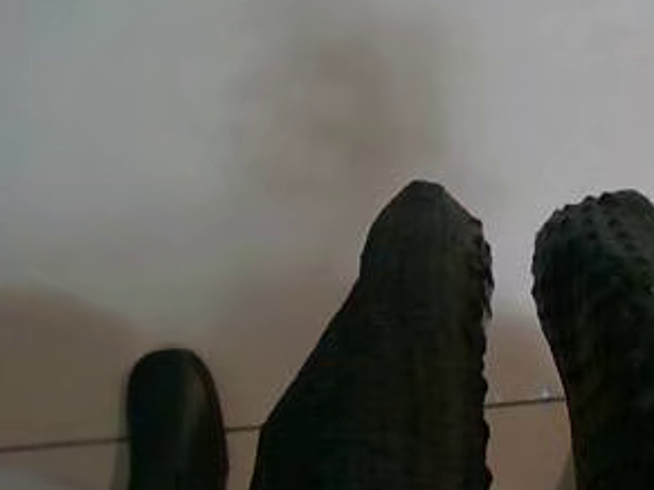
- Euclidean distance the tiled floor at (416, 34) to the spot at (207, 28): 168 millimeters.
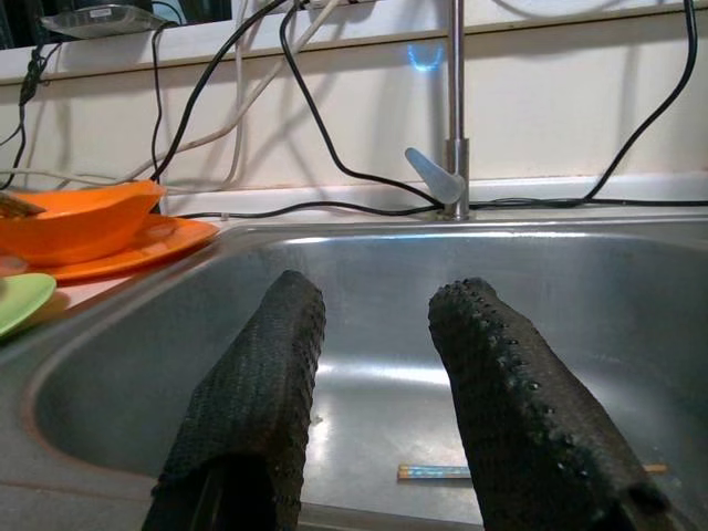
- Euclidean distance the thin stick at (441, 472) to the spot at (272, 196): 383 millimeters.
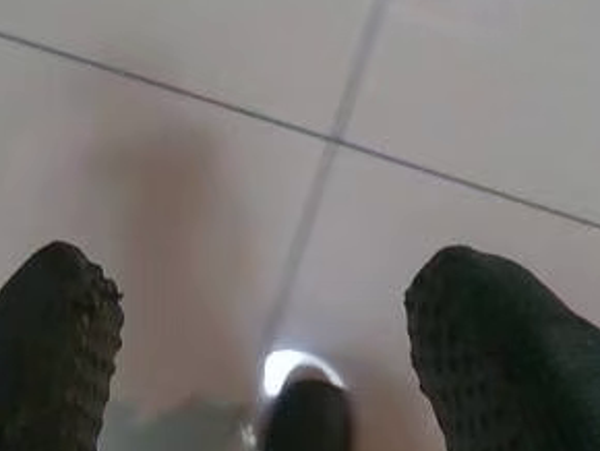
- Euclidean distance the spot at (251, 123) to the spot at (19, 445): 625 millimeters.
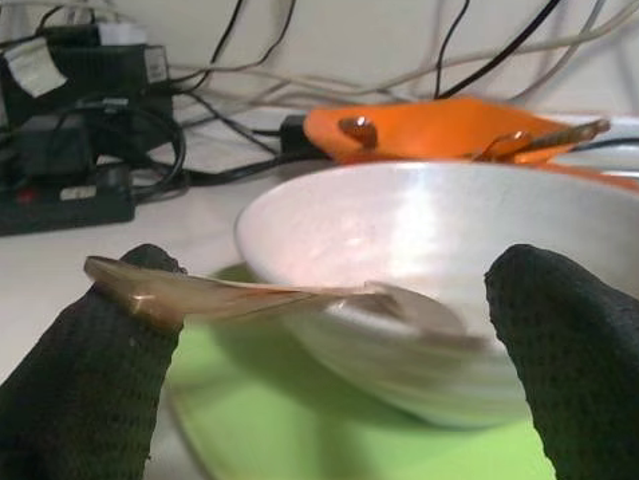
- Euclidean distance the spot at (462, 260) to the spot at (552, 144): 81 millimeters.
